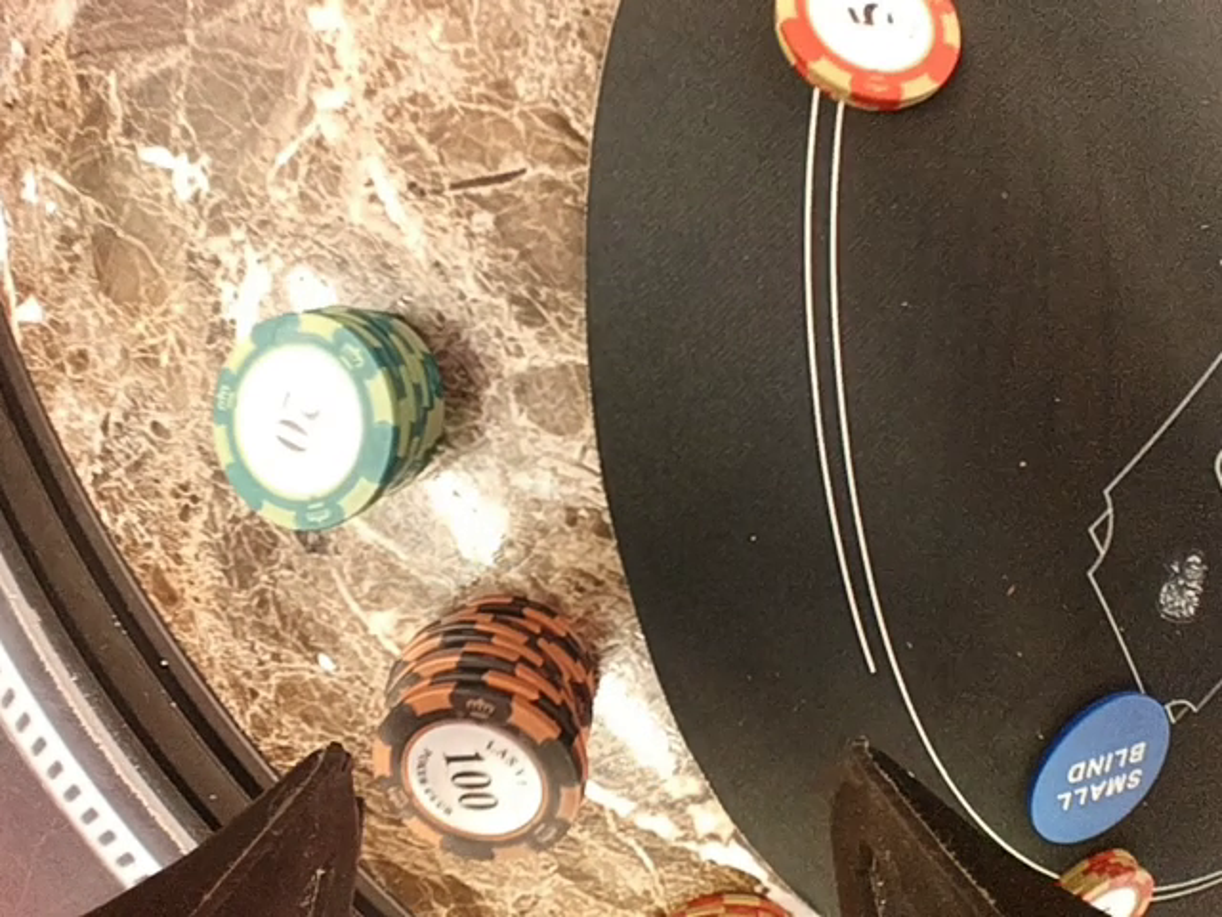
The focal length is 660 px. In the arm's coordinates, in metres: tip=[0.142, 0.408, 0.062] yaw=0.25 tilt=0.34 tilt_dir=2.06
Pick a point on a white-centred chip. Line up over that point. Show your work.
White-centred chip: pixel (472, 778)
Where the gripper would land: (612, 681)
Error right in the picture ~ -0.024 m
Error up in the picture ~ -0.007 m
Picture right, in the arm's axes = (cos(yaw), sin(yaw)) = (cos(0.25), sin(0.25)) = (0.969, 0.247)
Picture up, in the arm's axes = (-sin(yaw), cos(yaw)) = (-0.247, 0.969)
Move = error right * picture right + error up * picture up = -0.024 * (0.969, 0.247) + (-0.007) * (-0.247, 0.969) = (-0.022, -0.013) m
Goal = tip + move = (0.142, 0.408) + (-0.022, -0.013) = (0.120, 0.395) m
Distance to move = sqrt((-0.022)**2 + (-0.013)**2) = 0.026 m
Lined up before the move (within 0.02 m)? 0.026 >= 0.02, so no
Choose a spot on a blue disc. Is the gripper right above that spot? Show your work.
Blue disc: pixel (1104, 759)
Where the gripper would land: (612, 681)
Error right in the picture ~ 0.134 m
Error up in the picture ~ -0.033 m
Picture right, in the arm's axes = (cos(yaw), sin(yaw)) = (cos(0.25), sin(0.25)) = (0.969, 0.247)
Picture up, in the arm's axes = (-sin(yaw), cos(yaw)) = (-0.247, 0.969)
Move = error right * picture right + error up * picture up = 0.134 * (0.969, 0.247) + (-0.033) * (-0.247, 0.969) = (0.138, 0.001) m
Goal = tip + move = (0.142, 0.408) + (0.138, 0.001) = (0.280, 0.409) m
Distance to move = sqrt(0.138**2 + 0.001**2) = 0.138 m
Lined up (within 0.02 m)? 0.138 >= 0.02, so no
